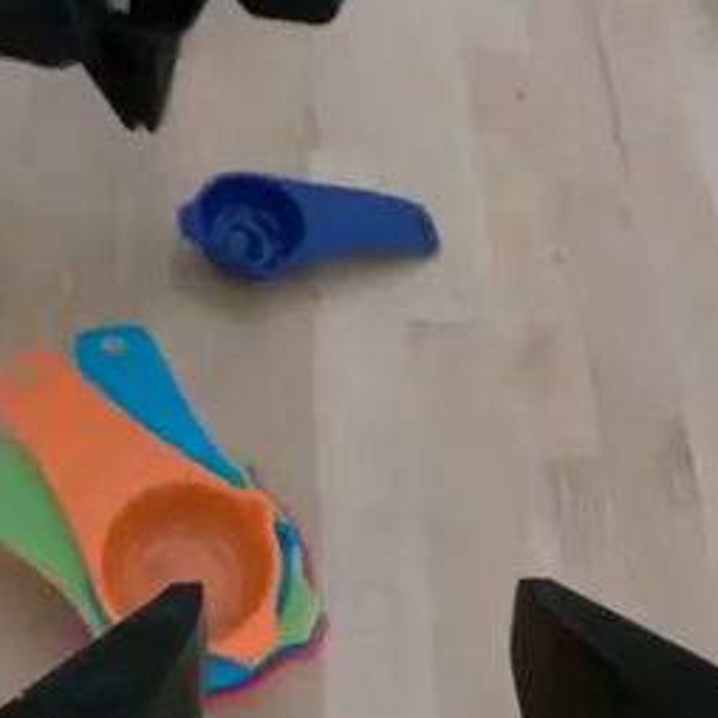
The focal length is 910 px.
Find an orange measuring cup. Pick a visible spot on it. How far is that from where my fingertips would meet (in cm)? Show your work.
Where the fingertips would meet: pixel (352, 611), depth ≈ 10.9 cm
Orange measuring cup: pixel (165, 524), depth ≈ 30.6 cm
Forward = object depth − fingertip depth = 30.6 − 10.9 = 19.7 cm
Right of the fingertips ≈ -4.4 cm
Down from the fingertips ≈ 0.4 cm
Straight-line distance = √(forward² + right² + down²) = √(19.7² + (-4.4)² + 0.4²) = 20.2 cm
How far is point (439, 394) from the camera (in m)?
0.421
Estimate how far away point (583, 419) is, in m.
0.432
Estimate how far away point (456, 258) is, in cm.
45.5
